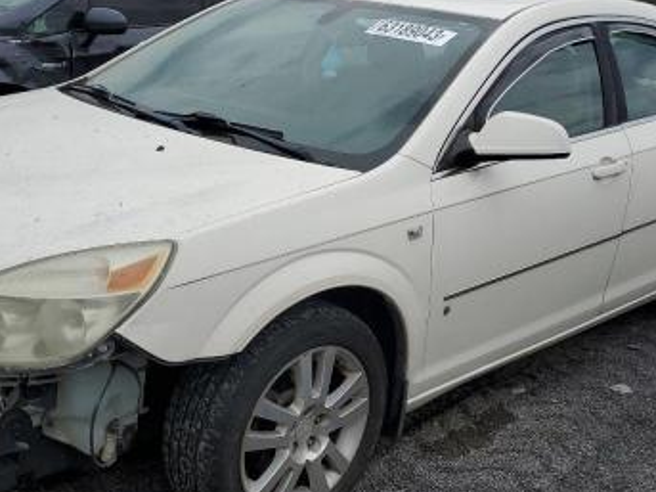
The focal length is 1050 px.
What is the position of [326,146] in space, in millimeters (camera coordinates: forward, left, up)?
(3336, 7, 316)

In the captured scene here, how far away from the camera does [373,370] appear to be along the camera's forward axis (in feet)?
10.6

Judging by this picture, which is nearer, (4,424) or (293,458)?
(4,424)

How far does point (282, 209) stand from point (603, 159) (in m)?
1.66

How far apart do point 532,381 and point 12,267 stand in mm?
2600

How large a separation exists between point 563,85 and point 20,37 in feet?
10.6

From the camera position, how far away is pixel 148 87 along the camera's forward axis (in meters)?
3.94

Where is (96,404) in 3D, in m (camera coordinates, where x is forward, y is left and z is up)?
(2.75, 0.61, -0.42)

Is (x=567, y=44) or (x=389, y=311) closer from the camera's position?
(x=389, y=311)

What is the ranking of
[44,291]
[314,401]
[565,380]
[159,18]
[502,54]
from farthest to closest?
[159,18]
[565,380]
[502,54]
[314,401]
[44,291]

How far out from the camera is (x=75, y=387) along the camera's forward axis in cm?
272

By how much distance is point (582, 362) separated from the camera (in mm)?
4791

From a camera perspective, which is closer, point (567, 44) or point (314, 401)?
point (314, 401)

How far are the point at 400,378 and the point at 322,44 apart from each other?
4.20ft

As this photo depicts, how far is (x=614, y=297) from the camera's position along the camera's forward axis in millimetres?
4413

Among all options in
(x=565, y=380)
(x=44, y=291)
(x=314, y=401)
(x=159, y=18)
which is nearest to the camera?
(x=44, y=291)

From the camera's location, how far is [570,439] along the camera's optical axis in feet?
13.3

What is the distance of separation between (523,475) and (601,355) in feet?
4.41

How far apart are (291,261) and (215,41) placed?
1530mm

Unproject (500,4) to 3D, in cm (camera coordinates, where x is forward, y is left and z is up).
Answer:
(397, -65, 91)

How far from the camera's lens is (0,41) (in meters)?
5.76

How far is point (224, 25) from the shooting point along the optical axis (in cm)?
428

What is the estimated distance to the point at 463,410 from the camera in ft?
13.8
